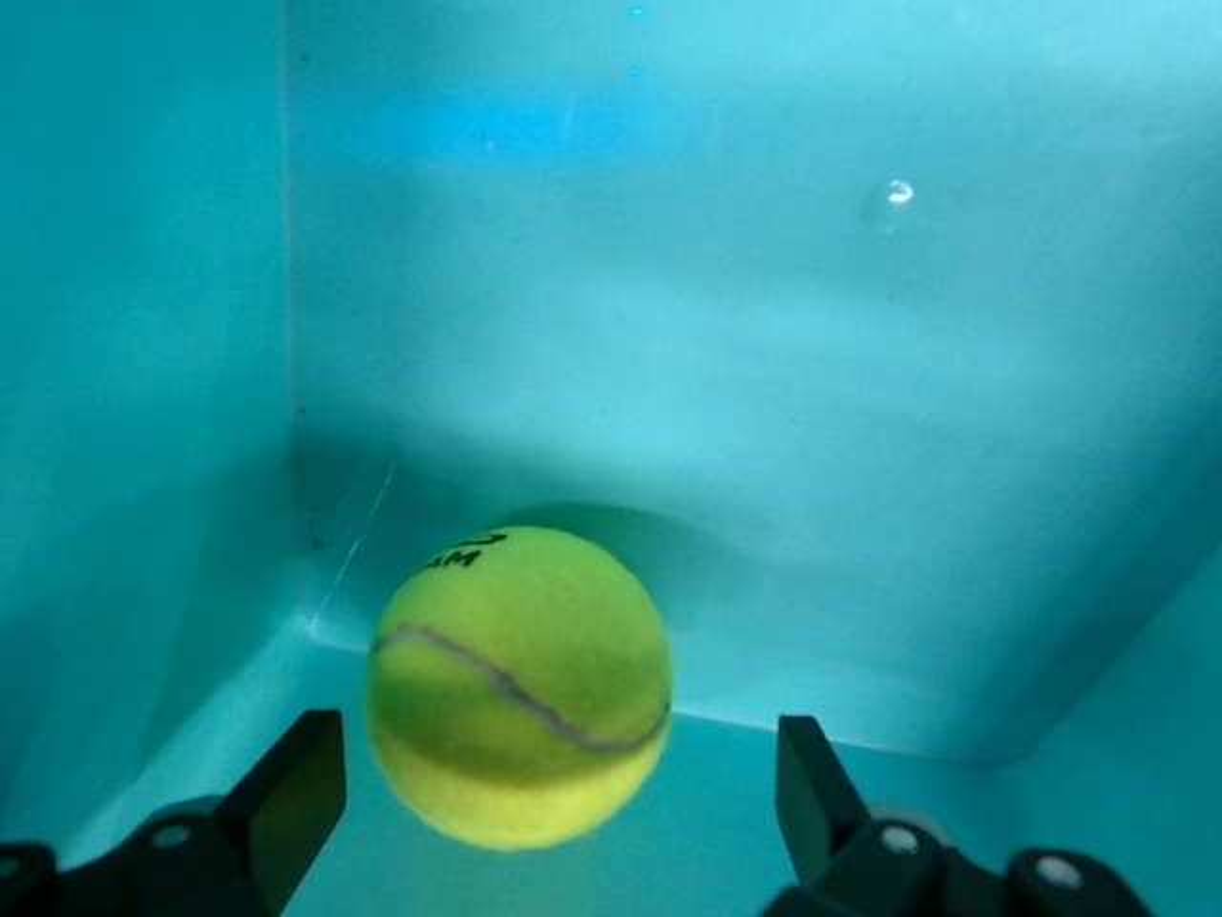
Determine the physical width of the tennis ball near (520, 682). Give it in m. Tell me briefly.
In reality, the tennis ball near (520, 682) is 0.061 m wide.
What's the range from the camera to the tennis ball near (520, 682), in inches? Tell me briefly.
The distance from the camera to the tennis ball near (520, 682) is 5.4 in.
